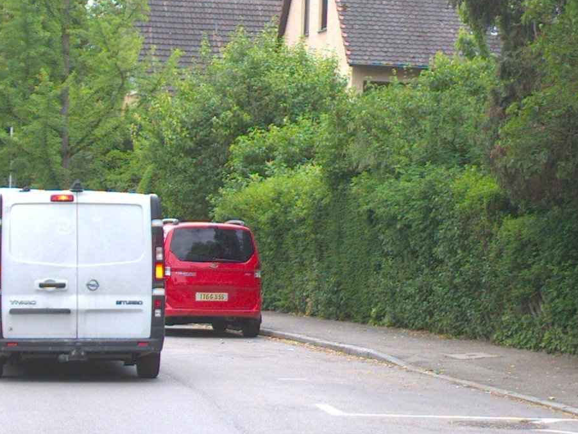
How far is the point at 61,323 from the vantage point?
2151 cm

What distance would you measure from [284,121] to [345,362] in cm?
2246

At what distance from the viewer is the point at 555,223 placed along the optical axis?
87.7 feet

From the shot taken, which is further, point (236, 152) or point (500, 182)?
point (236, 152)

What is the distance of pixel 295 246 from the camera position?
3996 cm

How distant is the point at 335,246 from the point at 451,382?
13747mm

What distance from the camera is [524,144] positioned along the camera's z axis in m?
26.8

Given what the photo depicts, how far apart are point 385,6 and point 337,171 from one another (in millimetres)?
20931

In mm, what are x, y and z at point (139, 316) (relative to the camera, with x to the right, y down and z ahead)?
(-1475, 972, 21707)

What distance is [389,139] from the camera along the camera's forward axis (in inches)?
1333

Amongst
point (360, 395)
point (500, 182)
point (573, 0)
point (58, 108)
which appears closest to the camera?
point (360, 395)

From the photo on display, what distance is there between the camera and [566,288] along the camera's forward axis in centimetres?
2665

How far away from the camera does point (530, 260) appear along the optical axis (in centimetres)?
2759

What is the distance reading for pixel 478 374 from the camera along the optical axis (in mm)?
24825

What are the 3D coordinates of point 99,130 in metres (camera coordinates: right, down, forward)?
(-5.99, -2.73, 69.33)

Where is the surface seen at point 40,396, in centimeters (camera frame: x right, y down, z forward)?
(-242, 173, 2133)

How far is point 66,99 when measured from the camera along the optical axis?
66.2 meters

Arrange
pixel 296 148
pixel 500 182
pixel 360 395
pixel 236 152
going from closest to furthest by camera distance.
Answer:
pixel 360 395, pixel 500 182, pixel 296 148, pixel 236 152

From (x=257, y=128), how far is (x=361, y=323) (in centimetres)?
1365

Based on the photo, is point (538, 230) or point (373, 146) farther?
point (373, 146)

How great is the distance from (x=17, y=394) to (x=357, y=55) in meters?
38.1

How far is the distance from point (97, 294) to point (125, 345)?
22.4 inches

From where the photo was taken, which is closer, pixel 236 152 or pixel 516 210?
pixel 516 210
